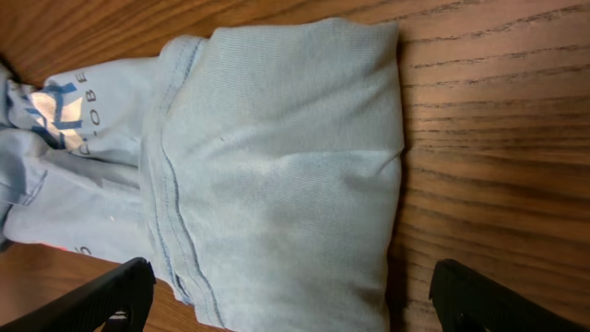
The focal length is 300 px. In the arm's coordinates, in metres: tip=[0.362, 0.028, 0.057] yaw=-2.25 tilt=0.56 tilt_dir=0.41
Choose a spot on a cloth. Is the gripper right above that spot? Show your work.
Cloth: at (228, 181)
Going straight down, the gripper lands at: (333, 234)
Error right in the image ≈ -0.057 m
Error up in the image ≈ 0.016 m
Image right, in the arm's axes = (cos(yaw), sin(yaw)) = (cos(-2.25), sin(-2.25)) = (-0.628, -0.778)
Image up, in the arm's axes = (-sin(yaw), cos(yaw)) = (0.778, -0.628)
Move = error right × image right + error up × image up = -0.057 × (-0.628, -0.778) + 0.016 × (0.778, -0.628) = (0.048, 0.034) m
Target = tip + move = (0.362, 0.028) + (0.048, 0.034) = (0.410, 0.062) m
Distance to move = √(0.048² + 0.034²) = 0.059 m
Lined up (within 0.02 m)? 0.059 ≥ 0.02, so no
